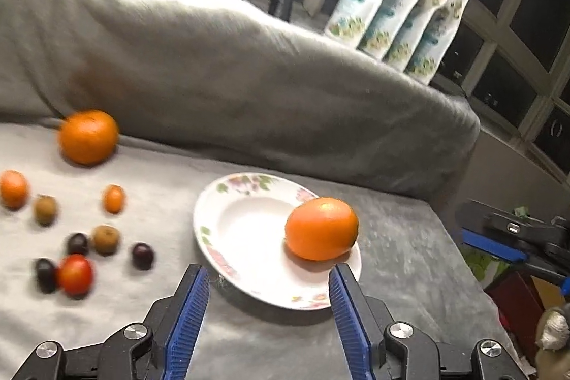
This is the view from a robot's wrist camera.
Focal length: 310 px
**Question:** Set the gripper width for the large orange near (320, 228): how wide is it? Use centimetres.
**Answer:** ~7.3 cm

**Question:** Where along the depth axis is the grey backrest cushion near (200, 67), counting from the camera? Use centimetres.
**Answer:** ~33.4 cm

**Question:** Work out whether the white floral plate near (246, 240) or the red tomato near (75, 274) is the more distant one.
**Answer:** The white floral plate

